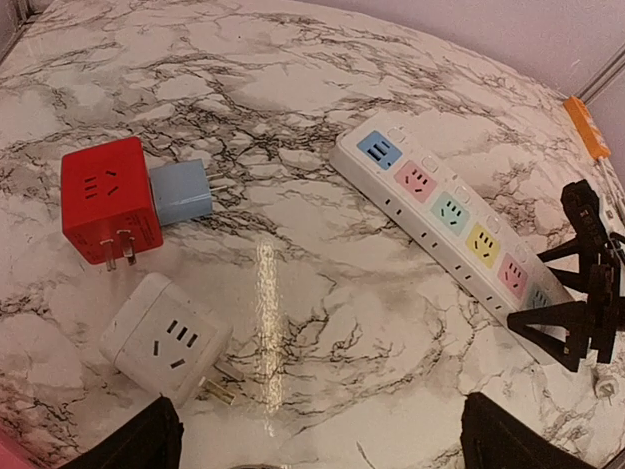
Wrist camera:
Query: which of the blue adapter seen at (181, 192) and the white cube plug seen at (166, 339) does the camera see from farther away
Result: The blue adapter
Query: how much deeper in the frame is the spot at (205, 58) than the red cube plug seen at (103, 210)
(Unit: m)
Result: 0.160 metres
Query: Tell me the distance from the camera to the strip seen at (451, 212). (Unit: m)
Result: 0.280 metres
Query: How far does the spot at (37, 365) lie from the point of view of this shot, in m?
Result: 0.170 metres
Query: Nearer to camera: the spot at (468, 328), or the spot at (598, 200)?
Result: The spot at (598, 200)
